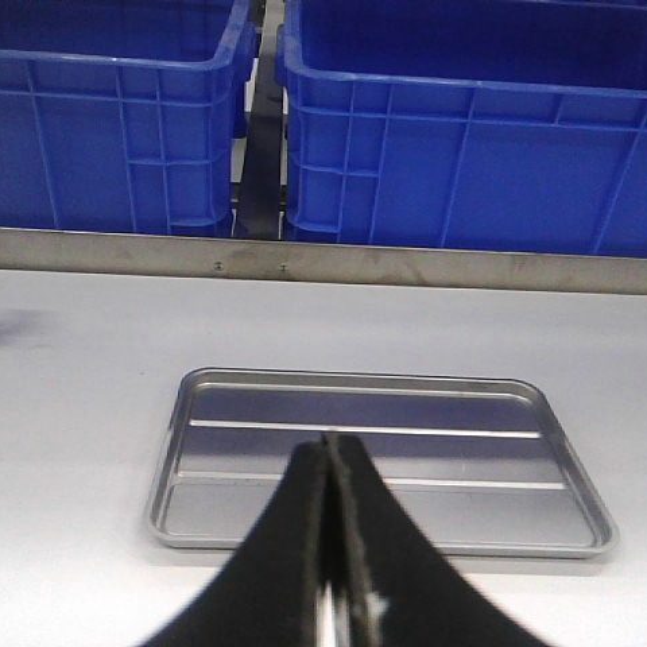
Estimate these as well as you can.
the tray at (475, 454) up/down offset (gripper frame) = 5.8 inches down
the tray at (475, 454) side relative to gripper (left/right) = right
